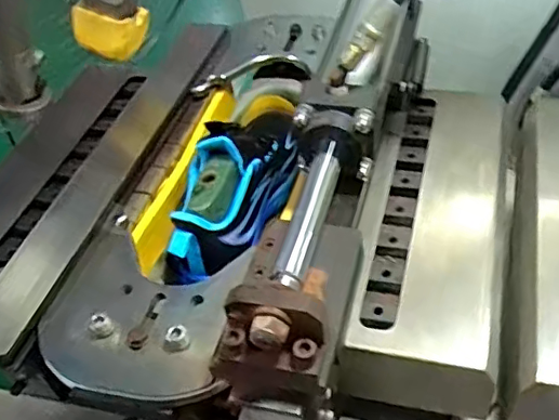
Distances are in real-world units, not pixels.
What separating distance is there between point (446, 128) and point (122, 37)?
1.169ft

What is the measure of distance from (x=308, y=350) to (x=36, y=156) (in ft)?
1.363

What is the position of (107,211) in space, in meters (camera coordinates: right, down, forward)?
(-0.160, 0.002, 0.583)

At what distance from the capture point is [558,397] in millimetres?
456

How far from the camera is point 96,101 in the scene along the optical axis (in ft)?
2.405

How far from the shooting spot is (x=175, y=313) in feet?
1.654

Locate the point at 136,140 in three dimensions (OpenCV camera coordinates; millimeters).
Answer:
(-147, -72, 644)

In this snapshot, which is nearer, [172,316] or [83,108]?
[172,316]

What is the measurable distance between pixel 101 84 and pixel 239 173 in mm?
253

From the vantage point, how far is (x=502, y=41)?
0.768 meters

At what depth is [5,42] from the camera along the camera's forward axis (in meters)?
0.505

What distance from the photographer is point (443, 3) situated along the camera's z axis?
745 millimetres

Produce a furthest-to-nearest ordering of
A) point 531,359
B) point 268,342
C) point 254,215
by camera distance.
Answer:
point 254,215 → point 531,359 → point 268,342

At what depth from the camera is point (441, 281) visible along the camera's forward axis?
0.515 m

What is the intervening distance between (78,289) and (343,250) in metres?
0.227

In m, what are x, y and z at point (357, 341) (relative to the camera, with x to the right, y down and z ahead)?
(0.062, 0.104, 0.483)

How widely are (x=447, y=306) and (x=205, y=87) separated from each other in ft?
1.293

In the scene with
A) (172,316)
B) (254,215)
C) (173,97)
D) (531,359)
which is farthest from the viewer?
(173,97)

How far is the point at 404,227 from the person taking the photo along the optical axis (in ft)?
1.856

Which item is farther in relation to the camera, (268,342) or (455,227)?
(455,227)

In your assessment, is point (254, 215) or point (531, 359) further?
point (254, 215)

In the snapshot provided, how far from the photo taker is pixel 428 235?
0.547 meters

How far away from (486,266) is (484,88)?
0.349 metres
